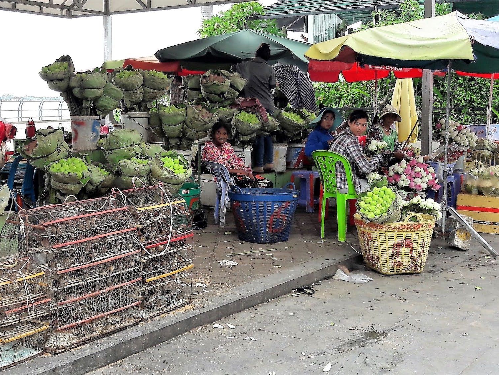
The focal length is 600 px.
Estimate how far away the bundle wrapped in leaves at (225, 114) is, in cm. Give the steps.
Edge pixels: (216, 112), (234, 112)
Actual size ≈ 25.0 cm
Apparent size = 234 − 216 = 18 px
Depth = focal length × actual size ÷ apparent size = 600 × 25.0 ÷ 18 = 833.3 cm
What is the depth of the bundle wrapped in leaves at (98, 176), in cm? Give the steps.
Edge pixels: (94, 163), (88, 192)
Actual size ≈ 27.7 cm
Apparent size = √((94 − 88)² + (192 − 163)²) = 30 px
Depth = focal length × actual size ÷ apparent size = 600 × 27.7 ÷ 30 = 554.0 cm
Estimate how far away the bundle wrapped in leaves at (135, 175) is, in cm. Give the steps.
Edge pixels: (115, 182), (149, 182)
Actual size ≈ 31.7 cm
Apparent size = 149 − 115 = 34 px
Depth = focal length × actual size ÷ apparent size = 600 × 31.7 ÷ 34 = 559.4 cm
